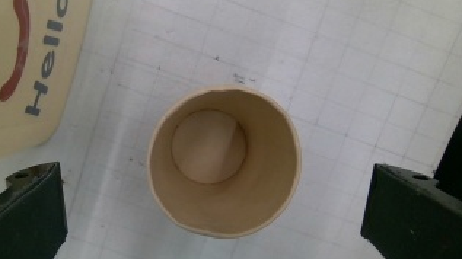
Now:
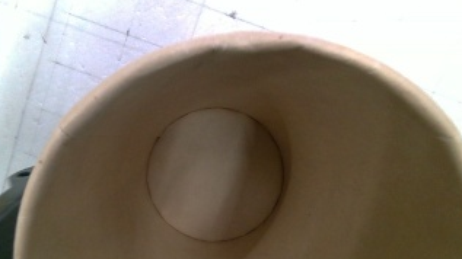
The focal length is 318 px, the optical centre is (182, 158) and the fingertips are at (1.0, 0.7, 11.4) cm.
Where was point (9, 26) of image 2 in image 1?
[91, 65]
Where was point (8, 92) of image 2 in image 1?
[89, 102]
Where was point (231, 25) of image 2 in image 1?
[215, 63]
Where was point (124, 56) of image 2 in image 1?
[157, 81]
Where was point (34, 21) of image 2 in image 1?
[106, 61]
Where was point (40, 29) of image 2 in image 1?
[109, 66]
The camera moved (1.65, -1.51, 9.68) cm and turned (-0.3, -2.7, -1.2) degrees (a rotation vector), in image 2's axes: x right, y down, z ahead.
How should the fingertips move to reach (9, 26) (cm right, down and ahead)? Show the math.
Same point in image 1: (91, 65)
Lens distortion: small
Corrected for the turn = (91, 65) rotated by (0.3, 2.7, 1.2) degrees = (109, 63)
Shift in x = 109 - 9 = 100 px
Pixels from centre = 109 - 182 = -73 px
Depth = (focal length * move right - pixels from centre * move ahead) / shift = (318 * 1.65 - (-73) * 9.68) / 100 = (524.7 - (-706.64)) / 100 = 1231.34 / 100 = 12.3 cm
Right of the camera = (x - centre x) * depth / focal length = (9 - 182) * 12.3 / 318 = -6.7 cm
Down from the camera = (y - centre y) * depth / focal length = (26 - 158) * 12.3 / 318 = -5.1 cm
From the fingertips = (right, down, depth) - fingertips = (-6.7, -5.1, 12.3) - (1.0, 0.7, 11.4) = (-7.7, -5.8, 0.9) cm
Is that point where the fingertips would close? no
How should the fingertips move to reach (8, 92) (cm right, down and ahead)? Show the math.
Same point in image 1: (89, 102)
Lens distortion: small
Corrected for the turn = (89, 102) rotated by (0.3, 2.7, 1.2) degrees = (106, 99)
Shift in x = 106 - 8 = 98 px
Pixels from centre = 106 - 182 = -76 px
Depth = (focal length * move right - pixels from centre * move ahead) / shift = (318 * 1.65 - (-76) * 9.68) / 98 = (524.7 - (-735.68)) / 98 = 1260.38 / 98 = 12.9 cm
Right of the camera = (x - centre x) * depth / focal length = (8 - 182) * 12.9 / 318 = -7.1 cm
Down from the camera = (y - centre y) * depth / focal length = (92 - 158) * 12.9 / 318 = -2.7 cm
From the fingertips = (right, down, depth) - fingertips = (-7.1, -2.7, 12.9) - (1.0, 0.7, 11.4) = (-8.1, -3.4, 1.5) cm
Is that point where the fingertips would close? no
